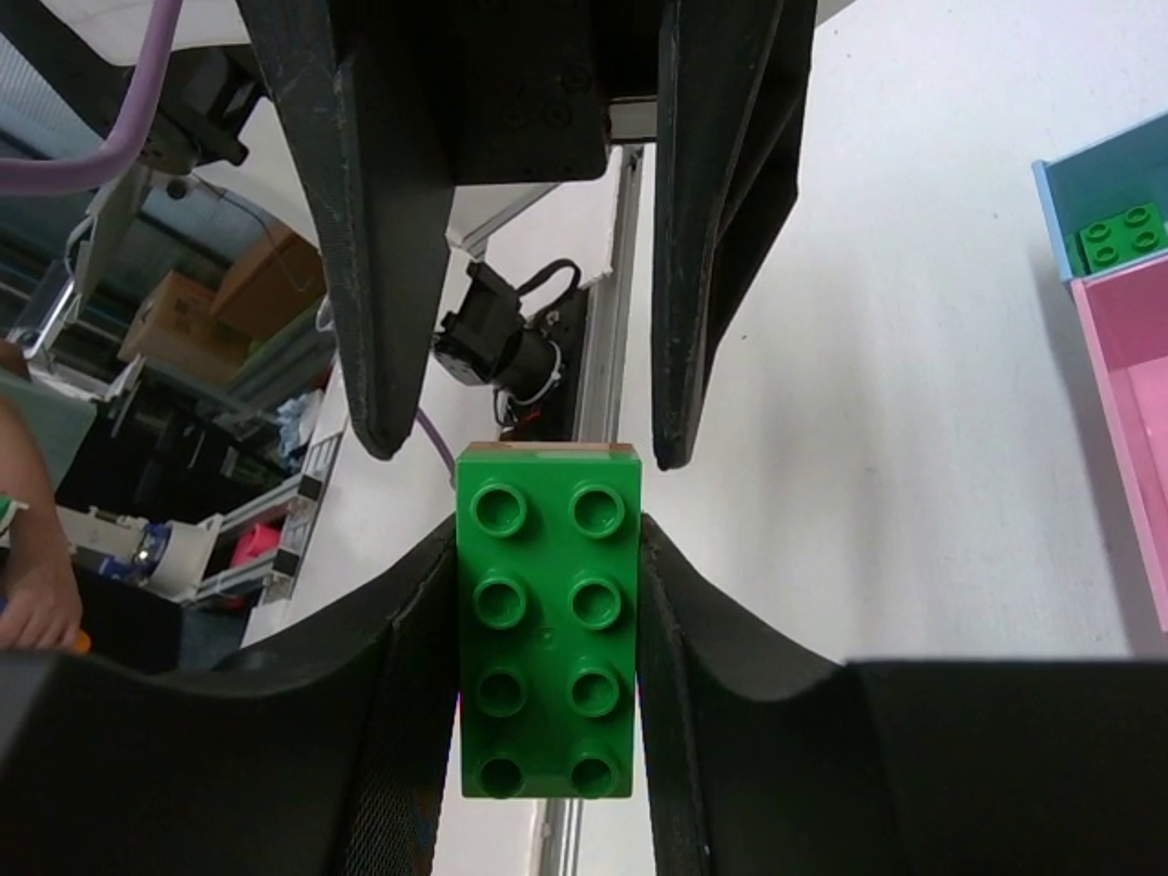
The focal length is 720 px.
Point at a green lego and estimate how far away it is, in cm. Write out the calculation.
Position in the image: (550, 511)
Edge pixels: (548, 446), (548, 796)
Apparent size = 796 - 446 = 350 px
True size ≈ 6.4 cm
Distance from the camera = focal length * true size / apparent size = 720 * 6.4 / 350 = 13.2 cm
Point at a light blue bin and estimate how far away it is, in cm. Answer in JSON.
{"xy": [1117, 174], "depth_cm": 33.2}
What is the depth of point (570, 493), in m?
0.123
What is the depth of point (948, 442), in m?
0.386
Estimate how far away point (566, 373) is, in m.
0.655
